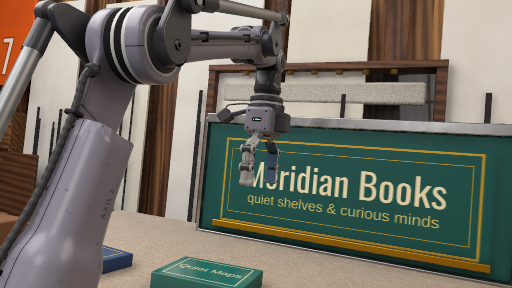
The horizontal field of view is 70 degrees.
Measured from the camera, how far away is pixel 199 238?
1376mm

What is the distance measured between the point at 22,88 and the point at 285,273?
88.8 centimetres

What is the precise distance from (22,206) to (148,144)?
3.499ft

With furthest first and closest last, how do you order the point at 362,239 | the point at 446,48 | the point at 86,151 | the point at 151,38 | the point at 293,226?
the point at 446,48 → the point at 293,226 → the point at 362,239 → the point at 151,38 → the point at 86,151

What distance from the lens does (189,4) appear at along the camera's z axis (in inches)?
13.16

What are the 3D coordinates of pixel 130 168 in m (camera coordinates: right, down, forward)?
(-0.881, 0.172, 2.579)

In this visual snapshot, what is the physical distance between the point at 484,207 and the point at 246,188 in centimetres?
80.4

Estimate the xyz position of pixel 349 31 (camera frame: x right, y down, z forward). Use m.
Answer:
(0.520, -0.625, 2.042)

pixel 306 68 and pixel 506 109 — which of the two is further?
pixel 306 68

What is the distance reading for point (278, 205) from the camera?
4.553 ft

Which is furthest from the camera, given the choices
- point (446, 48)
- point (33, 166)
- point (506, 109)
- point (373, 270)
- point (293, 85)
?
point (33, 166)

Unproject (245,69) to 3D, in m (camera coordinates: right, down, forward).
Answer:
(-0.063, -0.449, 2.212)

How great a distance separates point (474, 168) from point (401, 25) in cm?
114.2

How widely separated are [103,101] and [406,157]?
1.100 m

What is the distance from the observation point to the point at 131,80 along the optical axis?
0.354 meters

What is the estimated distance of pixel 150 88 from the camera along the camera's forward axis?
2.666 meters

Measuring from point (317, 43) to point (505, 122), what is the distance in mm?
1022

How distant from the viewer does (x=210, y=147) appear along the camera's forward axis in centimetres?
152.7

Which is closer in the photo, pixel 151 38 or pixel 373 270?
pixel 151 38

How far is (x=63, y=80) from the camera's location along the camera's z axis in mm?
2904

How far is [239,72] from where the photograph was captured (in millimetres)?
2283

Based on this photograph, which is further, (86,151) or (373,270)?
(373,270)

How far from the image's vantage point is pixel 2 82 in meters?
3.047
